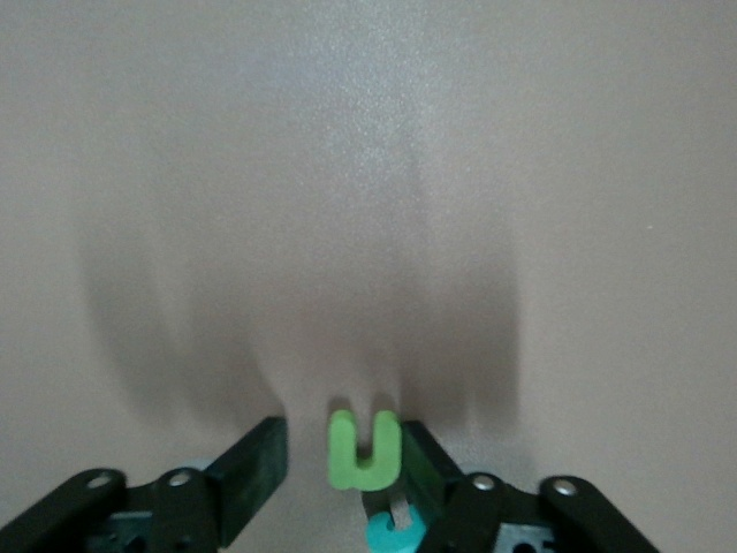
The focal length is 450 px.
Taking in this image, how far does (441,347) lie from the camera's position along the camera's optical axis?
14.8 cm

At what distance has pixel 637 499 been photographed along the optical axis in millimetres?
151

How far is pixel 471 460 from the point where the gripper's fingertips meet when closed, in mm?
46

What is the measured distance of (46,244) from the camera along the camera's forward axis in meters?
0.145

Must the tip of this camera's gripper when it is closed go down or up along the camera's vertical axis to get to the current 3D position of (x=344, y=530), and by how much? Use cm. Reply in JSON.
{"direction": "down", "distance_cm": 2.4}

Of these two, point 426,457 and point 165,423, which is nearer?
point 426,457

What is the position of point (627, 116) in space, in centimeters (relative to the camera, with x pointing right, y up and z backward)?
(8.1, 5.2, -14.1)

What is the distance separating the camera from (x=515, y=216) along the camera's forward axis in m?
0.144

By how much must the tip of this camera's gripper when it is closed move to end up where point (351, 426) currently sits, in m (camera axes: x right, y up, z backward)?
(0.004, 0.016, 0.021)

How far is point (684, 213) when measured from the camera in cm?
14.3

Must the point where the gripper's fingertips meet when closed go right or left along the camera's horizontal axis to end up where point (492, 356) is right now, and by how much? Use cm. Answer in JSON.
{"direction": "right", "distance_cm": 5.0}

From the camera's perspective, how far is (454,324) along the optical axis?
147 millimetres

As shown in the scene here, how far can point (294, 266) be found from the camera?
0.146m

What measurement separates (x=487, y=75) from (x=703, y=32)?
68mm

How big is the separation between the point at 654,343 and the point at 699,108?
0.076 meters

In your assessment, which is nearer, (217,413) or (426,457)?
(426,457)

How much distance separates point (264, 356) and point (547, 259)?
0.322ft

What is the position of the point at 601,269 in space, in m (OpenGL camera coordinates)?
(0.075, 0.004, -0.145)

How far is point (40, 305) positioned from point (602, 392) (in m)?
0.190

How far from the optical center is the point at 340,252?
14.5 cm

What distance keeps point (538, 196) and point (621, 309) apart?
4.6cm

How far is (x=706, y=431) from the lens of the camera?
0.149m

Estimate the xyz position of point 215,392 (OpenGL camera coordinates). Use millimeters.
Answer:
(-52, -37, -149)

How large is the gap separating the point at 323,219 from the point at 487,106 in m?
0.063
